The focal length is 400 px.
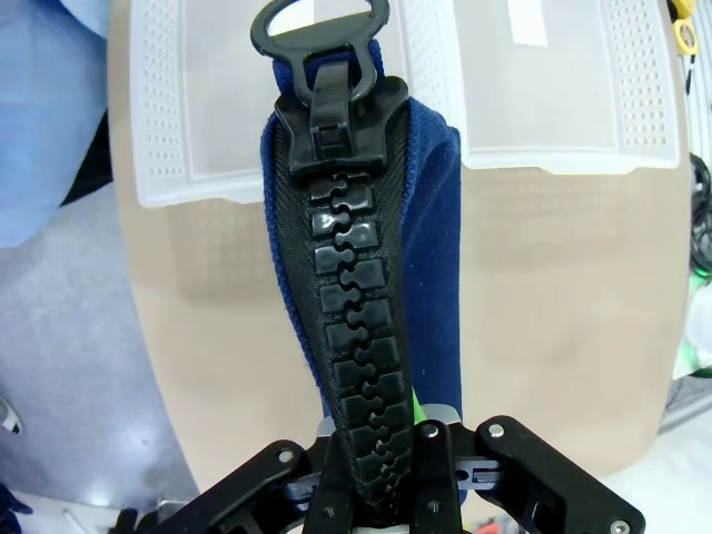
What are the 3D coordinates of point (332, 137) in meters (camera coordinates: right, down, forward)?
(-0.006, -0.028, 0.081)

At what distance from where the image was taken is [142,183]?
235mm

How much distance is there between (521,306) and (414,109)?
306 millimetres

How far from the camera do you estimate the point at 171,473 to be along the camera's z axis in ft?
4.654

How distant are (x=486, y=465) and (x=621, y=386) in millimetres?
418

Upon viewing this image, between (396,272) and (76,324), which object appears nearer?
(396,272)

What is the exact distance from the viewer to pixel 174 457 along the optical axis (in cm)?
140.0

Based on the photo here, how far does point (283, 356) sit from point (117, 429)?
1474 millimetres

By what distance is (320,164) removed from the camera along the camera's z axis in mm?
82

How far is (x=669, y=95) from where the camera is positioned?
0.819 ft

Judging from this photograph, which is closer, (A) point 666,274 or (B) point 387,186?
(B) point 387,186

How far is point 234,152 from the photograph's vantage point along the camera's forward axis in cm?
30.1

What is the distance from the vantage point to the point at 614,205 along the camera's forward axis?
344mm

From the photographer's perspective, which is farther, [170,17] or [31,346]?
[31,346]

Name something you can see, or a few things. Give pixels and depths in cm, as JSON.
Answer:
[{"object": "pouch", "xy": [436, 279], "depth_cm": 13.5}]

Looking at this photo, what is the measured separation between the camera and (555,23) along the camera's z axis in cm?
29.6

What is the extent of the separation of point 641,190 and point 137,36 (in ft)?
1.547

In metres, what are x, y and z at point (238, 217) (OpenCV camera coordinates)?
(-0.098, -0.046, 0.316)
